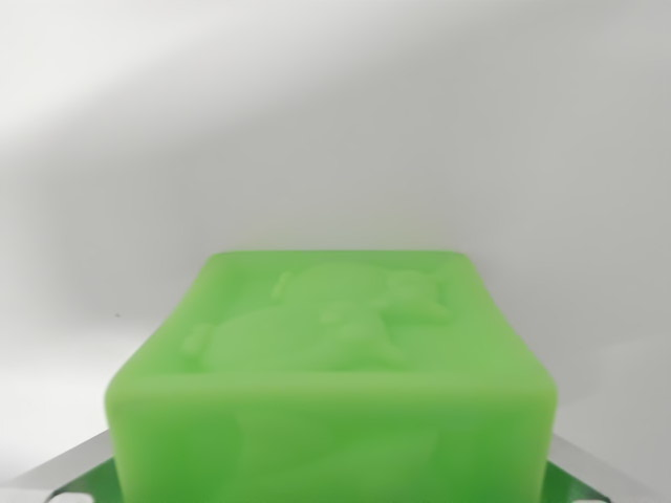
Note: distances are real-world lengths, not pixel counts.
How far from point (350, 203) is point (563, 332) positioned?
54 millimetres

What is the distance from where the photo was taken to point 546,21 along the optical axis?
0.096 metres

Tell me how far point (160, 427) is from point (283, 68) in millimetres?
66

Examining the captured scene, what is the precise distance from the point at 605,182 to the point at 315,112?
5.8 cm

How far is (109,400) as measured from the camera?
65mm

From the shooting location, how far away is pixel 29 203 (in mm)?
107

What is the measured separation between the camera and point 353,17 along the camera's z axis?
96 mm

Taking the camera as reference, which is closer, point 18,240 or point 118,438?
point 118,438

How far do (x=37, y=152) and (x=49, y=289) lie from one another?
0.094 feet

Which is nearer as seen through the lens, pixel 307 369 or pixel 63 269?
pixel 307 369

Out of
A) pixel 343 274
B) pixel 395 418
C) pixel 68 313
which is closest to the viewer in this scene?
pixel 395 418

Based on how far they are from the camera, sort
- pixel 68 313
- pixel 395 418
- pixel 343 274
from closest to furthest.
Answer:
pixel 395 418, pixel 343 274, pixel 68 313

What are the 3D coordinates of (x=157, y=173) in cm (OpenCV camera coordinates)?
(-3.7, -1.6, 10.5)

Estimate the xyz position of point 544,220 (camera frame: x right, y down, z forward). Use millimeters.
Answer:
(40, -7, 107)

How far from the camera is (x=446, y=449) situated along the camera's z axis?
6.9cm

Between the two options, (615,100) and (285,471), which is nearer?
(285,471)

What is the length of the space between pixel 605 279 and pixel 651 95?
0.120 feet

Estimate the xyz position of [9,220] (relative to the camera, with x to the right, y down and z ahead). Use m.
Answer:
(-0.067, -0.007, 0.108)

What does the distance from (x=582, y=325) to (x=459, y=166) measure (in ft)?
0.144

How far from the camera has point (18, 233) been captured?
0.357 feet

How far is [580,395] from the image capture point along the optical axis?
0.119 metres

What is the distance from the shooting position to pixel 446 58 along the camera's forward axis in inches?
3.86

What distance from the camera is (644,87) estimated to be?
0.326ft
